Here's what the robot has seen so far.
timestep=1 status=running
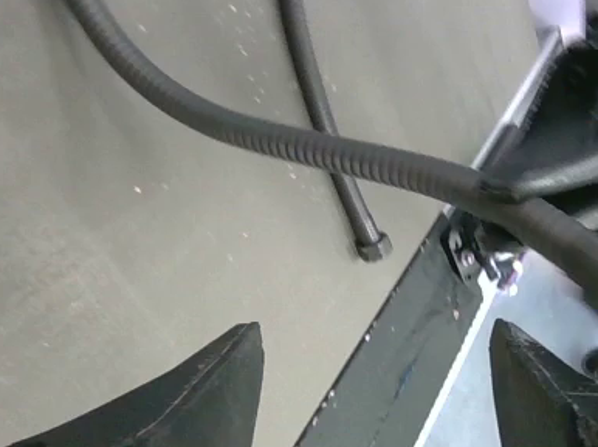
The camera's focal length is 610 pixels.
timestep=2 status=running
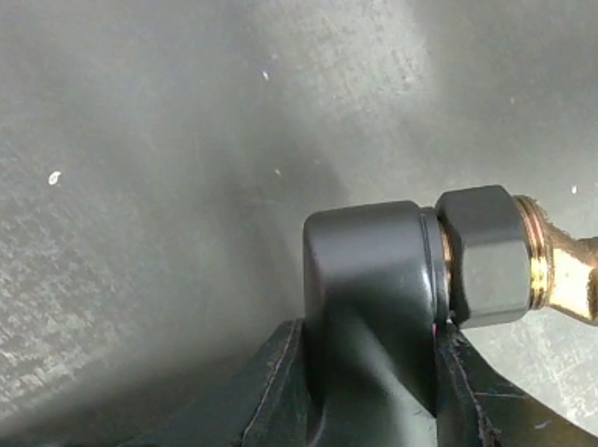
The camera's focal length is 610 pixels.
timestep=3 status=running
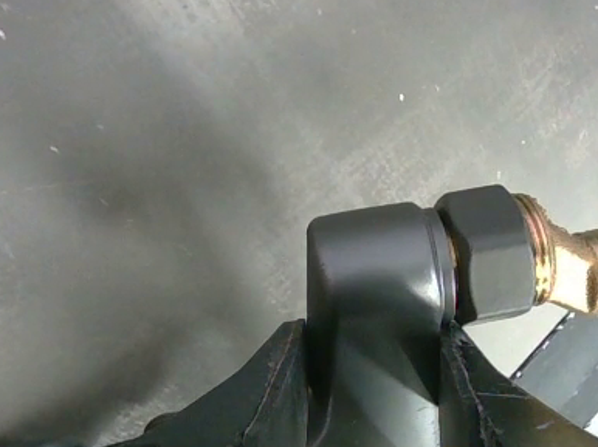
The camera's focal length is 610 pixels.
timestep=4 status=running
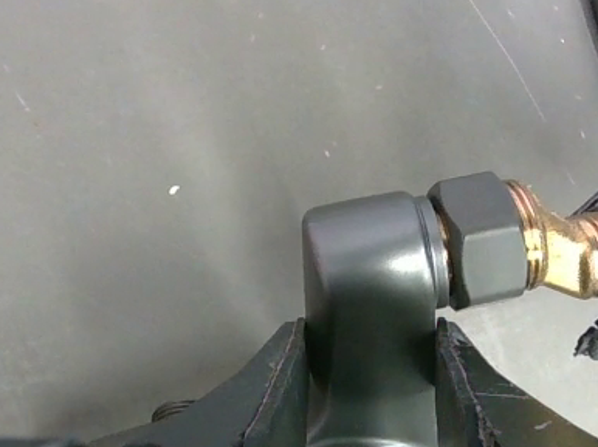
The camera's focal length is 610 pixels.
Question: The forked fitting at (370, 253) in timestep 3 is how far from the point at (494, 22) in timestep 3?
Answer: Around 13.3 centimetres, point to point.

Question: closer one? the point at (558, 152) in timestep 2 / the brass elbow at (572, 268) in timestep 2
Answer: The brass elbow at (572, 268) in timestep 2, by the look of it.

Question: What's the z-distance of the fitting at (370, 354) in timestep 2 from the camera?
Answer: Looks like 12.9 centimetres.

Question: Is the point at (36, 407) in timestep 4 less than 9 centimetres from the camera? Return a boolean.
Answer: False

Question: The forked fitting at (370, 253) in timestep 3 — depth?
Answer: The depth is 12.1 centimetres.

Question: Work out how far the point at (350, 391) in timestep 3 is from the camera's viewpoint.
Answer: Estimated at 13.2 centimetres.

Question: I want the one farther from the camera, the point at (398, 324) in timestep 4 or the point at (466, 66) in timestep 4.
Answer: The point at (466, 66) in timestep 4, I'd say.

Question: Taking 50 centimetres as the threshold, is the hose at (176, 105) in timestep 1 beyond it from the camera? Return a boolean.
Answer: False

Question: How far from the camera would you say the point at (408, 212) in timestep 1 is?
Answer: Approximately 48.9 centimetres.

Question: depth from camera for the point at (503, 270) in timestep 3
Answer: It's 11.9 centimetres away.

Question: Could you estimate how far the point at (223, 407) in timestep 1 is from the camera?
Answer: 12.2 centimetres.

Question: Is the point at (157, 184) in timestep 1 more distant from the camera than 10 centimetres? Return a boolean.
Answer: True

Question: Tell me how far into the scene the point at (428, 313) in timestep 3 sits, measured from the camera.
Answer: Around 12.1 centimetres.

